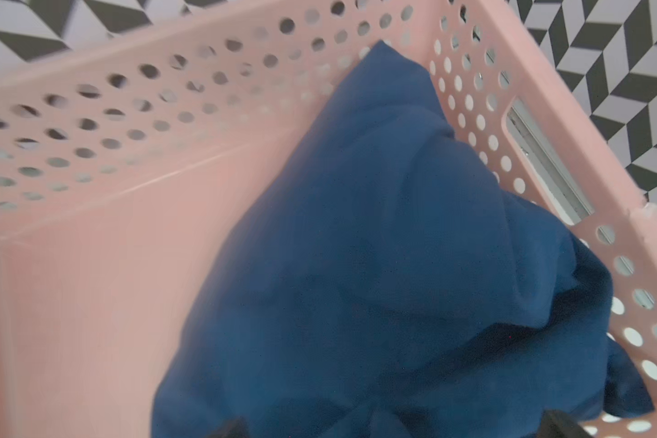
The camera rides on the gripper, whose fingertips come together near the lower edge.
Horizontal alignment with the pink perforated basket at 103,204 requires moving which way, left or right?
left
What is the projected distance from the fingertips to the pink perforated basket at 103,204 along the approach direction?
13.8 centimeters
